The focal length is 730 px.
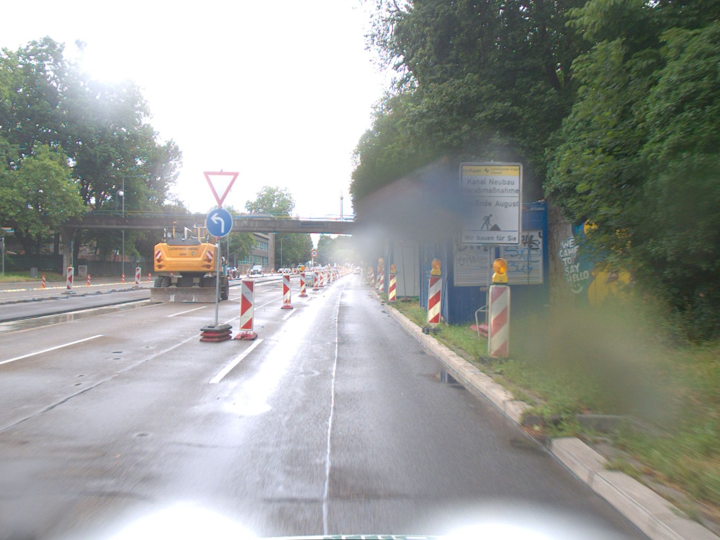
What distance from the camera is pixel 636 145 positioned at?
14622 mm

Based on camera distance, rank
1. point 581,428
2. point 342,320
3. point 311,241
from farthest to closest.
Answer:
point 311,241, point 342,320, point 581,428

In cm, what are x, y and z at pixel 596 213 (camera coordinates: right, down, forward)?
(493, -112, 1528)

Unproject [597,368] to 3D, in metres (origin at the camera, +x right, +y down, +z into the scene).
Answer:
(3.18, 1.26, 9.81)

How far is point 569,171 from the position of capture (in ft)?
56.9

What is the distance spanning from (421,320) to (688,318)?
789cm

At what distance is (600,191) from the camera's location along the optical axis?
14.4 metres

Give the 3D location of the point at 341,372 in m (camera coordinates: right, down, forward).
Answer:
(-0.28, 1.48, 10.94)

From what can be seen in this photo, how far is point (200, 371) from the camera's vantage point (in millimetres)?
10625

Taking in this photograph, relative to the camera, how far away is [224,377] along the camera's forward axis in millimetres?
10193

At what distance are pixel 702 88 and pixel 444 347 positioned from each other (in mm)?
6095

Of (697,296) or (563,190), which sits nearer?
(697,296)

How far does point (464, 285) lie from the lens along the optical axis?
56.8ft

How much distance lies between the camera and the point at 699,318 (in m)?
13.0

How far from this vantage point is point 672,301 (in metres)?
13.7

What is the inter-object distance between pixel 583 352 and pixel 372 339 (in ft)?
17.5

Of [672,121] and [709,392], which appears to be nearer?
[709,392]

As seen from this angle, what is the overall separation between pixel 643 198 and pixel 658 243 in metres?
1.32

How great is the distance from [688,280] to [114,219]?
63922 millimetres

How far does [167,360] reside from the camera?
11.8 metres

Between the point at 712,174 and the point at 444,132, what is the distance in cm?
1282

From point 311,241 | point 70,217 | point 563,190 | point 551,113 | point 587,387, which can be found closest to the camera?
point 587,387
